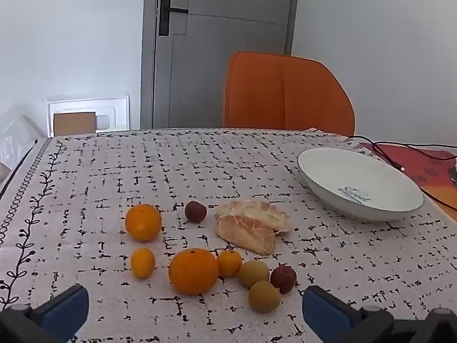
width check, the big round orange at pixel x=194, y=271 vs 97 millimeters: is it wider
No
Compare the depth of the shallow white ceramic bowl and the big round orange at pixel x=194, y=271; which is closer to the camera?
I'd say the big round orange.
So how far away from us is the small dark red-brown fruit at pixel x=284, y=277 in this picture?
Close to 279 millimeters.
